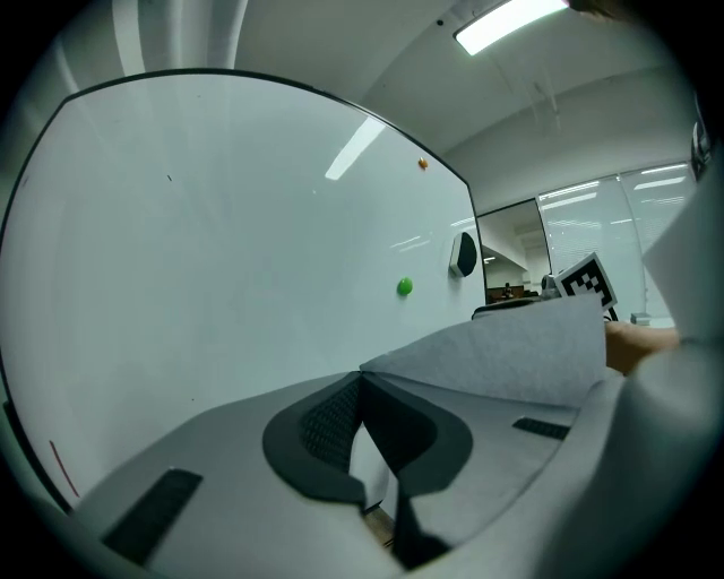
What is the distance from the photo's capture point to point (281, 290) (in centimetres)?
18.4

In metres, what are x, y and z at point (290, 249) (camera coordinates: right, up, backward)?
(-0.086, 0.048, -0.192)

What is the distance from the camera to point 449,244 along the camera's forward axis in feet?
1.304

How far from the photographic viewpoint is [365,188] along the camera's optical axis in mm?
262

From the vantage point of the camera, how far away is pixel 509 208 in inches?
71.03

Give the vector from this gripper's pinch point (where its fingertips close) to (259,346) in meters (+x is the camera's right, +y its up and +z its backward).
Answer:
(-0.121, -0.010, -0.056)

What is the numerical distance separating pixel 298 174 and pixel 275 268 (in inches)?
5.29

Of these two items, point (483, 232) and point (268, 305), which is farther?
point (483, 232)

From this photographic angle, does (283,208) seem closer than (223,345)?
No

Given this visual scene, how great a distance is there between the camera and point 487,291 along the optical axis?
0.535 m

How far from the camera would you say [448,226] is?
0.404 meters

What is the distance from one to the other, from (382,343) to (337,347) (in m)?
0.078

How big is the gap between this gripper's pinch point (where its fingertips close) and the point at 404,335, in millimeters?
192

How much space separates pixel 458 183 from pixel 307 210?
0.561m

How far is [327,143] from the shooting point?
22.5 centimetres

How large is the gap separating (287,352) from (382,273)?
178 mm

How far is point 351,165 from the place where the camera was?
9.78 inches

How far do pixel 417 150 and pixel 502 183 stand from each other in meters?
2.426

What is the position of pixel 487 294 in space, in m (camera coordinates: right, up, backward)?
(0.450, -0.020, -0.537)

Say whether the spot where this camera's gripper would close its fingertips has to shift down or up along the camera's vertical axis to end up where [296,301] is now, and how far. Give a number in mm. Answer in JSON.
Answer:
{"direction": "up", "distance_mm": 39}

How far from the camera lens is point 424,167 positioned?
1.232ft

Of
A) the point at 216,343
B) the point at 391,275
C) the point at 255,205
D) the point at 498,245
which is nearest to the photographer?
the point at 216,343

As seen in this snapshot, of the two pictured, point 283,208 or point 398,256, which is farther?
point 398,256

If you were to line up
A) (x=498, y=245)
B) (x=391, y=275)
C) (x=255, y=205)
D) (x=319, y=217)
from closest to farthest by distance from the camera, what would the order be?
(x=255, y=205) → (x=319, y=217) → (x=391, y=275) → (x=498, y=245)

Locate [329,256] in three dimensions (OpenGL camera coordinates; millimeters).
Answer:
(-43, 44, -221)

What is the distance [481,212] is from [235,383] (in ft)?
9.669

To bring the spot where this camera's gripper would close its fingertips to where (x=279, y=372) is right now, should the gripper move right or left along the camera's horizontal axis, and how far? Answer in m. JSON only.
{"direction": "left", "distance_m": 0.104}
